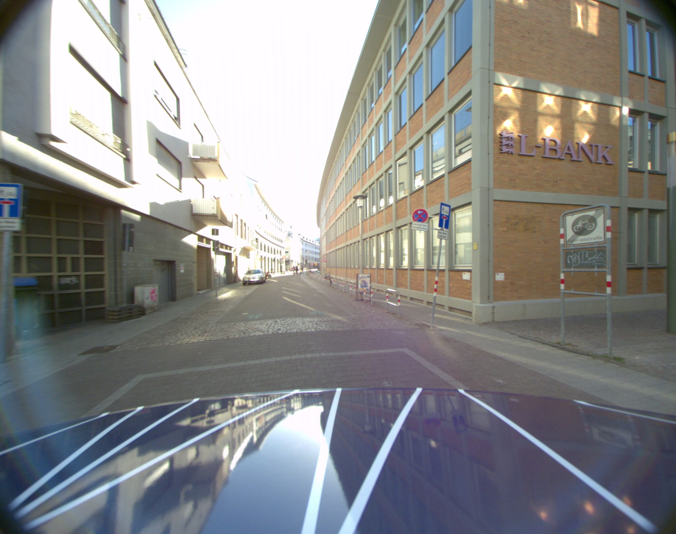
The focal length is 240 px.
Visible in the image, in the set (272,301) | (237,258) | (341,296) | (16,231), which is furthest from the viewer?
(237,258)

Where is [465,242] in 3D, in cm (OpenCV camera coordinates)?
(387, -83, 727)

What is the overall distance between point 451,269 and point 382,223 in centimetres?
587

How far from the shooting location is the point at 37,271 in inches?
245

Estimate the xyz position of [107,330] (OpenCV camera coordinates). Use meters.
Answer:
(-6.58, 1.73, 6.75)

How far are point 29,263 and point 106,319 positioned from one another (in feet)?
7.02

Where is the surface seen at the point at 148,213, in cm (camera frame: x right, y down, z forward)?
(-717, -211, 890)

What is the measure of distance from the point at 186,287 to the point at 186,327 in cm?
641

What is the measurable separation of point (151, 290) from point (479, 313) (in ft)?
35.0

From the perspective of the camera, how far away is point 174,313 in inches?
357

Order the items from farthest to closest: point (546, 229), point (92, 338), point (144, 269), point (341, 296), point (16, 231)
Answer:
point (341, 296)
point (144, 269)
point (546, 229)
point (92, 338)
point (16, 231)

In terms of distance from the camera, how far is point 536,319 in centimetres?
673

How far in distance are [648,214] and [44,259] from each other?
1843cm

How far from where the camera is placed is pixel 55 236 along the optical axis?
6.48 meters

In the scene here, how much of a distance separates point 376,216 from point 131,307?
11.7 metres

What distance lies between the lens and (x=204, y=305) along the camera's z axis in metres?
11.0

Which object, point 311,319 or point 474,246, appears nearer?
point 474,246

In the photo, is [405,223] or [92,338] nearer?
[92,338]

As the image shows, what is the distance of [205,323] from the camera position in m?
7.42

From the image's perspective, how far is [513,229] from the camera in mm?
6757

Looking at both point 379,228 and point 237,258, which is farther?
point 237,258

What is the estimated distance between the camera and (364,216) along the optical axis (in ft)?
53.5

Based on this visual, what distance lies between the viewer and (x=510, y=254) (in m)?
6.76
